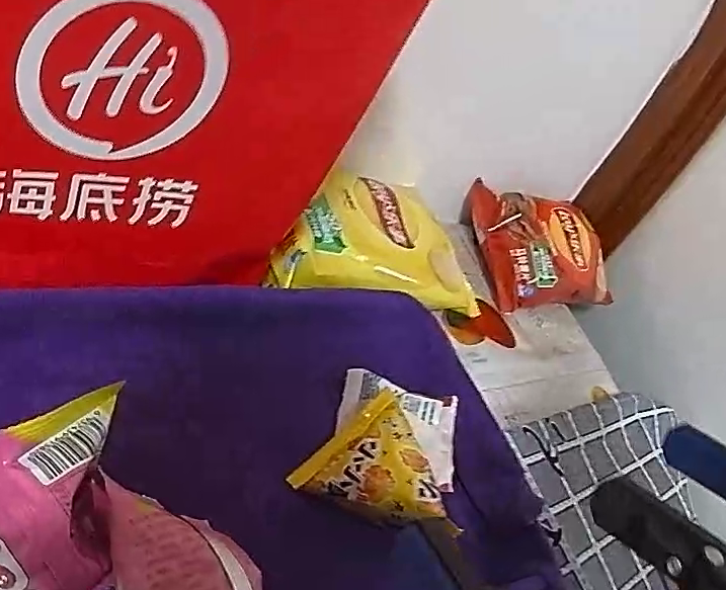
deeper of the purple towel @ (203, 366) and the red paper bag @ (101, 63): the purple towel
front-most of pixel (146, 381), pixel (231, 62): pixel (231, 62)
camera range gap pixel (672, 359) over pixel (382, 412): 31.8 centimeters
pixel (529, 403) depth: 46.8 centimeters
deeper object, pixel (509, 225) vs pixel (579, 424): pixel (509, 225)
